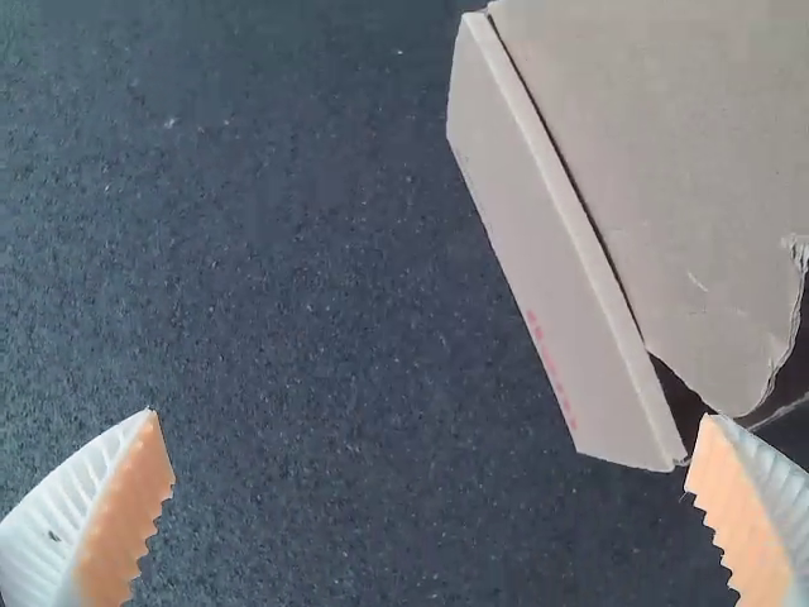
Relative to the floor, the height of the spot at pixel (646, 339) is 86 millimeters.
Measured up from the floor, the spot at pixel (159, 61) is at 0 millimeters.
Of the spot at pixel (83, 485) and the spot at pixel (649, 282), the spot at pixel (649, 282) is lower.
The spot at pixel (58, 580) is 155 millimeters above the floor.
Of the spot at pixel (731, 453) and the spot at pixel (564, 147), the spot at pixel (564, 147) is lower.
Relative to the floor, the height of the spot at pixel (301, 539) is 0 millimeters.
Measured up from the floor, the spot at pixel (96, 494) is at 138 millimeters.
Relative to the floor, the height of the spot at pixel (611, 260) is 87 millimeters.
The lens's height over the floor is 242 millimeters.
